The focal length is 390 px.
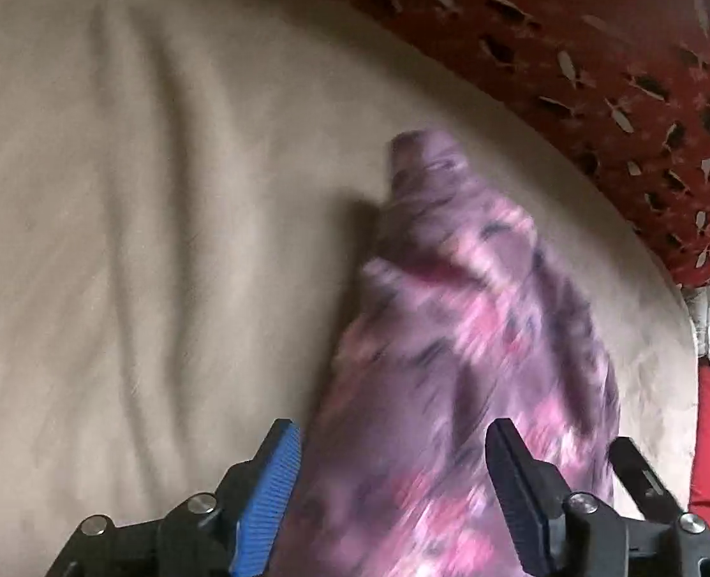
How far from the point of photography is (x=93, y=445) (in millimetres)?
131

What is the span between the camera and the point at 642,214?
0.42m

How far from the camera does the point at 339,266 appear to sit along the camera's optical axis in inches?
7.98

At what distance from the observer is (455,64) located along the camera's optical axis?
0.37 metres

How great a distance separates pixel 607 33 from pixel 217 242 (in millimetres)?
393

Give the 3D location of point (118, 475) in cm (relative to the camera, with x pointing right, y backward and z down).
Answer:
(-10.4, -13.2, 7.6)

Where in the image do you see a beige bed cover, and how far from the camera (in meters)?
(92, 194), 0.160 meters

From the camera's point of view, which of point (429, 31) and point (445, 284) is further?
point (429, 31)

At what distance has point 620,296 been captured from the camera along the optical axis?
1.169 feet

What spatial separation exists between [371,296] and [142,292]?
10.4cm

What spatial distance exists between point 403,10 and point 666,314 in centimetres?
49.4

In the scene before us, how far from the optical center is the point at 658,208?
40.4cm

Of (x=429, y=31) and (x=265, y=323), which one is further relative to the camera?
(x=429, y=31)

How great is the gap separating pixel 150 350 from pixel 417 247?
127 millimetres

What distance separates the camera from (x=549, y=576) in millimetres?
56

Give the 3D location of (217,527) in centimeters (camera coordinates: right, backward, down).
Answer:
(-3.1, -6.9, 5.0)

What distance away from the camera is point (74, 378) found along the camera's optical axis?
137mm

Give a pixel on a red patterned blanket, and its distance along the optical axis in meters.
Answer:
(603, 55), 0.288 meters
